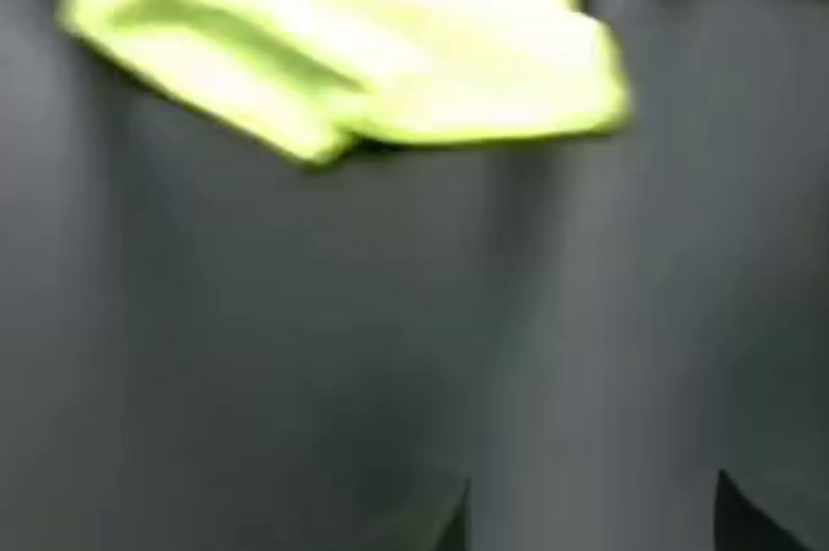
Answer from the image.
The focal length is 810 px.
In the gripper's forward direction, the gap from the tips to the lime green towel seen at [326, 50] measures 35.2cm.
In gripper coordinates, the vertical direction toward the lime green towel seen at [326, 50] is up.
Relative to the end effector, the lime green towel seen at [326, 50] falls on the left.
